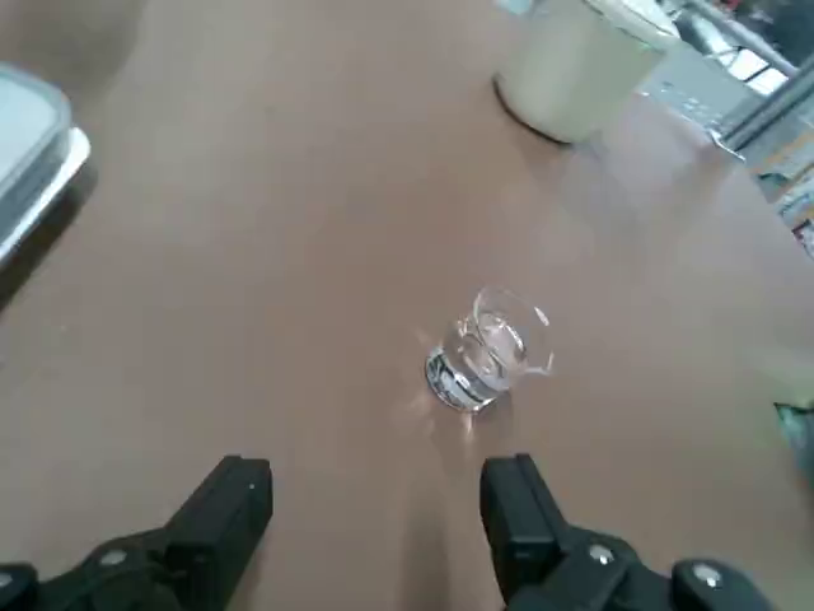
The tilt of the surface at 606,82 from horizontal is 84°.
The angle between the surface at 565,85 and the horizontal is 84°.
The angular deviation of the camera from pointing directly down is 44°.
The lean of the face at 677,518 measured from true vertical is 90°.
